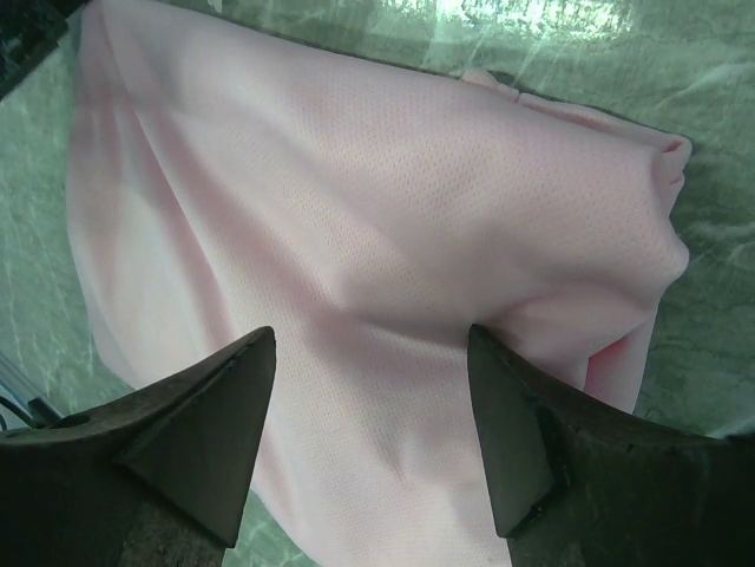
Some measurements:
[request] What is the remaining forward travel for the fingers to reach the pink cloth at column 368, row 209?
[reply] 1.0 inches
